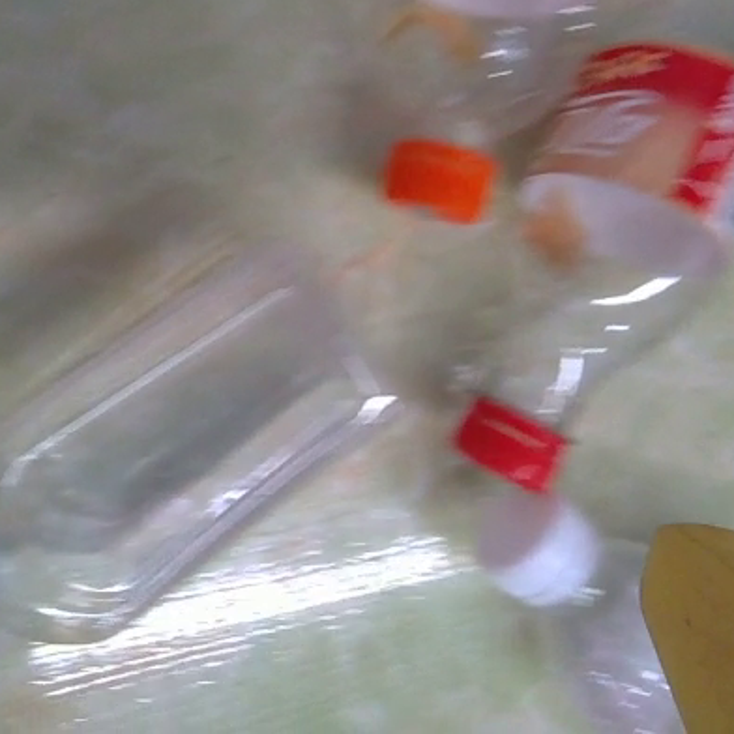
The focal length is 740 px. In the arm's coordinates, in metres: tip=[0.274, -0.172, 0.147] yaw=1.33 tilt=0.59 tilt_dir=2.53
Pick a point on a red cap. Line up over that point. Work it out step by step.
Red cap: at (499, 439)
Where the gripper would land: (175, 393)
Error right in the image ≈ 0.087 m
Error up in the image ≈ -0.010 m
Image right, in the arm's axes = (cos(yaw), sin(yaw)) = (cos(1.33), sin(1.33)) = (0.238, 0.971)
Image up, in the arm's axes = (-sin(yaw), cos(yaw)) = (-0.971, 0.238)
Move = error right × image right + error up × image up = 0.087 × (0.238, 0.971) + (-0.010) × (-0.971, 0.238) = (0.030, 0.082) m
Goal = tip + move = (0.274, -0.172) + (0.030, 0.082) = (0.304, -0.090) m
Length of the move = √(0.030² + 0.082²) = 0.087 m
Already lined up (within 0.02 m)? 0.087 ≥ 0.02, so no
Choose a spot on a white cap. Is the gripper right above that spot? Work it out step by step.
White cap: at (536, 545)
Where the gripper would land: (175, 393)
Error right in the image ≈ 0.096 m
Error up in the image ≈ -0.038 m
Image right, in the arm's axes = (cos(yaw), sin(yaw)) = (cos(1.33), sin(1.33)) = (0.238, 0.971)
Image up, in the arm's axes = (-sin(yaw), cos(yaw)) = (-0.971, 0.238)
Move = error right × image right + error up × image up = 0.096 × (0.238, 0.971) + (-0.038) × (-0.971, 0.238) = (0.060, 0.084) m
Goal = tip + move = (0.274, -0.172) + (0.060, 0.084) = (0.334, -0.088) m
Length of the move = √(0.060² + 0.084²) = 0.103 m
Lined up (within 0.02 m)? 0.103 ≥ 0.02, so no
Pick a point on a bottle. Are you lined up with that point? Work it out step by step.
Bottle: at (669, 143)
Where the gripper would land: (175, 393)
Error right in the image ≈ 0.124 m
Error up in the image ≈ 0.072 m
Image right, in the arm's axes = (cos(yaw), sin(yaw)) = (cos(1.33), sin(1.33)) = (0.238, 0.971)
Image up, in the arm's axes = (-sin(yaw), cos(yaw)) = (-0.971, 0.238)
Move = error right × image right + error up × image up = 0.124 × (0.238, 0.971) + 0.072 × (-0.971, 0.238) = (-0.040, 0.138) m
Goal = tip + move = (0.274, -0.172) + (-0.040, 0.138) = (0.234, -0.034) m
Length of the move = √((-0.040)² + 0.138²) = 0.144 m
Lined up (within 0.02 m)? 0.144 ≥ 0.02, so no
